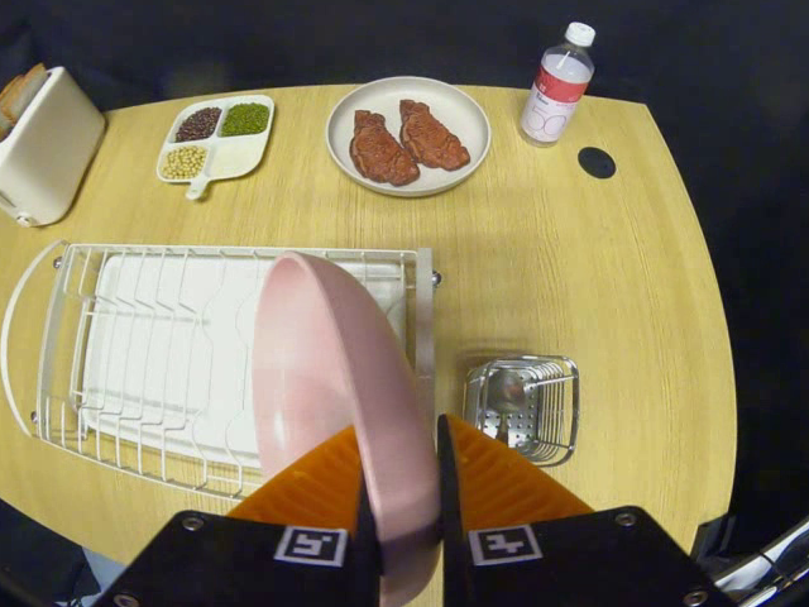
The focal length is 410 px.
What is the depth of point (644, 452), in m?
0.324
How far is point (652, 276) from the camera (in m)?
0.416
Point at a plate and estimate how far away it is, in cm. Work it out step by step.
Pixel: (376, 96)
Edge pixels: (325, 136), (491, 136)
Size in the image = 491 - 325 = 166 px
Actual size: about 20.1 cm
Depth = focal length * actual size / size in the image = 410 * 20.1 / 166 = 49.6 cm
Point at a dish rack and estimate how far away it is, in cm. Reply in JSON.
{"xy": [145, 410], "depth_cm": 33.2}
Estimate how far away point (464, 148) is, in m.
0.472
